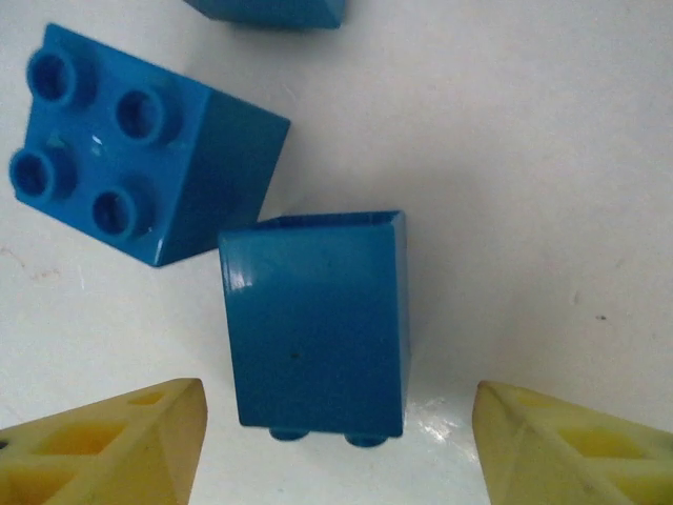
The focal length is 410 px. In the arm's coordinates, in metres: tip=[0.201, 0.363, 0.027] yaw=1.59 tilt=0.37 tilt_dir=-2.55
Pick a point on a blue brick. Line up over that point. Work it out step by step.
Blue brick: at (315, 316)
Where the gripper would land: (340, 400)
Offset right in the image ≈ -0.001 m
Offset up in the image ≈ 0.026 m
Image right, in the arm's axes = (cos(yaw), sin(yaw)) = (cos(1.59), sin(1.59)) = (-0.019, 1.000)
Image up, in the arm's axes = (-sin(yaw), cos(yaw)) = (-1.000, -0.019)
Move = offset right · image right + offset up · image up = -0.001 · (-0.019, 1.000) + 0.026 · (-1.000, -0.019) = (-0.026, -0.001) m
Target = tip + move = (0.201, 0.363) + (-0.026, -0.001) = (0.175, 0.362) m
Length of the move = √((-0.026)² + (-0.001)²) = 0.026 m
Lined up before the move (within 0.02 m)? 0.026 ≥ 0.02, so no
